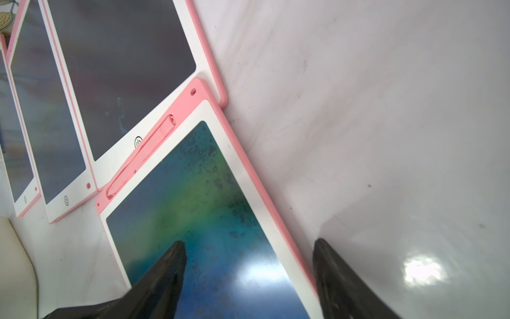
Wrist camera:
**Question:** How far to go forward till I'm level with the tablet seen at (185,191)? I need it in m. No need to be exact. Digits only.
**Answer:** 0.04

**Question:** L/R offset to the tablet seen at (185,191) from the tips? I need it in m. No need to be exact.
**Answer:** left: 0.05

